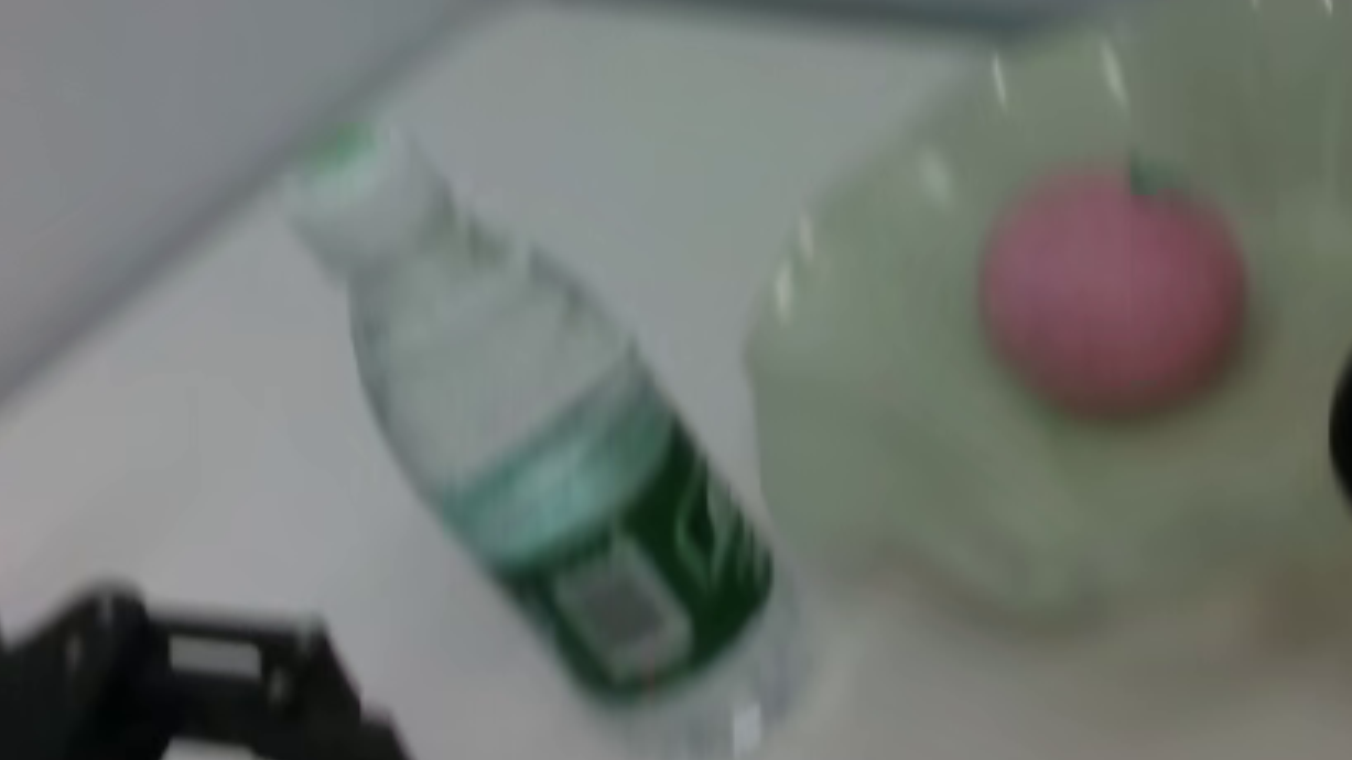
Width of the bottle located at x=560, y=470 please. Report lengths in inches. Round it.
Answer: about 2 inches
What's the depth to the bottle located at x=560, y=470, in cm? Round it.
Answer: about 44 centimetres
